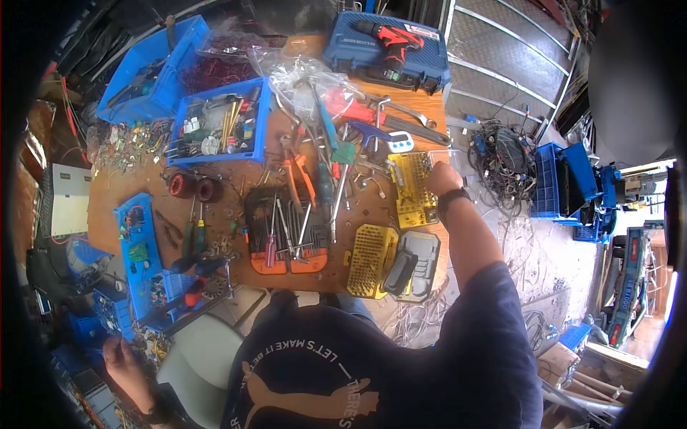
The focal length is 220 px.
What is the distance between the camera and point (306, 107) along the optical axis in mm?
502

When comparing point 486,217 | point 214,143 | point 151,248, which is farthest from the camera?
point 486,217

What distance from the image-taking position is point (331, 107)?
51.7 centimetres

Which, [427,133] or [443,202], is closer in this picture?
[443,202]

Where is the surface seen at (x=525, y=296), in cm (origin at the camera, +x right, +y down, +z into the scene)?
(139.0, 62.6, 120.6)

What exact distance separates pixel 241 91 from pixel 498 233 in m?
1.595

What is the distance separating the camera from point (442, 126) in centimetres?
54.2

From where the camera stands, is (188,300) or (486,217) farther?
(486,217)

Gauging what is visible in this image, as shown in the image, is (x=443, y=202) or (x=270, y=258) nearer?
(x=443, y=202)

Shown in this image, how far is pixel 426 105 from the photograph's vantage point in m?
0.545

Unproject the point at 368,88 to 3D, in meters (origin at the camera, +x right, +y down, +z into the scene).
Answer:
(0.059, -0.361, 0.542)

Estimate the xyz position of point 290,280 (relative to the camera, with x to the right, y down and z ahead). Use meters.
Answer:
(-0.141, 0.159, 0.521)

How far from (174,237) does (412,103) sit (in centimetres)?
81.3

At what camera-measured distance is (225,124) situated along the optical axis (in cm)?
45.6

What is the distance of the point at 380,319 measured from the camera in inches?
45.85

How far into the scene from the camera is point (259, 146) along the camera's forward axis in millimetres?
439

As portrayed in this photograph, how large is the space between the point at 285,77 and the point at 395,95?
31.0 cm

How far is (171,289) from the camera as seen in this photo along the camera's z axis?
2.766 feet

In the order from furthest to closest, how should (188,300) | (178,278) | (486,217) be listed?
(486,217) > (178,278) > (188,300)

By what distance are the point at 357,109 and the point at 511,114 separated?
132.0 cm

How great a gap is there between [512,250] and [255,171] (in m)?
1.646

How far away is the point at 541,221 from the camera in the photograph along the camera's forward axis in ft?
3.908

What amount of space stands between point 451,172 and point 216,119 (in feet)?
1.897
